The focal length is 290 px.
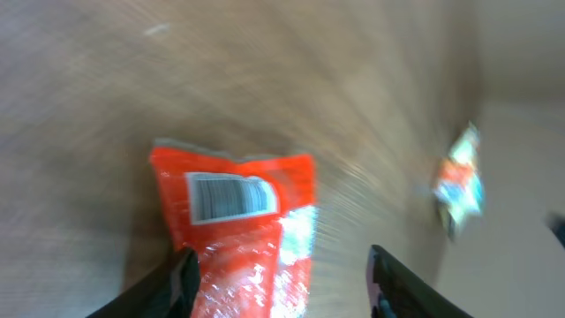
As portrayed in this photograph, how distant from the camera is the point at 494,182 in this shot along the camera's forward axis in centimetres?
72.2

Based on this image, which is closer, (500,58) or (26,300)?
(26,300)

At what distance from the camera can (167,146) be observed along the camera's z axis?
0.13 m

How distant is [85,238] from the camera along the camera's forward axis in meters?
0.11

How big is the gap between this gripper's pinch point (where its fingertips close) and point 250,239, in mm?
60

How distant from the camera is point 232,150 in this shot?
0.527ft

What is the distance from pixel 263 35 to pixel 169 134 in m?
0.08

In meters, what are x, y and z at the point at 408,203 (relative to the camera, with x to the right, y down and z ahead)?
(0.186, 0.065, 0.425)

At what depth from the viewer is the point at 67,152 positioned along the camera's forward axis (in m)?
0.10

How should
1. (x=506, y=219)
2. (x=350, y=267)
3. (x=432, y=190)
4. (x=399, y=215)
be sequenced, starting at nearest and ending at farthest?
(x=350, y=267), (x=399, y=215), (x=432, y=190), (x=506, y=219)

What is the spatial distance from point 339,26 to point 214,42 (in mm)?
116

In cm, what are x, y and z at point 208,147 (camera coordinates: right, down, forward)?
(-3.9, -0.7, 14.9)

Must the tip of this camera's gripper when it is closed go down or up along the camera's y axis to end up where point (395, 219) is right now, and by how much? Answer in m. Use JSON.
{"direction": "down", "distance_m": 0.049}

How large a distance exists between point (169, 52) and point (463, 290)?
813 mm

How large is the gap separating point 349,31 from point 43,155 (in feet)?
0.70

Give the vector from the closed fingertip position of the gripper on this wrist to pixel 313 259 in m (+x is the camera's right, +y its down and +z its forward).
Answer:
(0.027, 0.052, 0.152)

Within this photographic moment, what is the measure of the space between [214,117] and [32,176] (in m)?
0.08

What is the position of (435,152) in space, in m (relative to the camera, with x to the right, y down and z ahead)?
(0.264, -0.013, 0.494)

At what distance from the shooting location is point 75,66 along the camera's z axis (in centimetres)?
10.1

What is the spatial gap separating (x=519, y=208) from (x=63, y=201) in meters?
0.87

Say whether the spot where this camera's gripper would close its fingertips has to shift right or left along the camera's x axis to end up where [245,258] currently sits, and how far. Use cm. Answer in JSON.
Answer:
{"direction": "left", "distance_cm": 1.9}

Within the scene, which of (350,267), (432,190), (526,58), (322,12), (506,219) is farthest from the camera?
(506,219)

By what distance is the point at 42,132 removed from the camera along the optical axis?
0.320ft

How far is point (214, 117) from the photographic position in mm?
149

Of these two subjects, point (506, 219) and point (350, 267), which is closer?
point (350, 267)

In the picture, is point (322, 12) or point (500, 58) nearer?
point (322, 12)

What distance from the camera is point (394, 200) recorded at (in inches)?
14.79
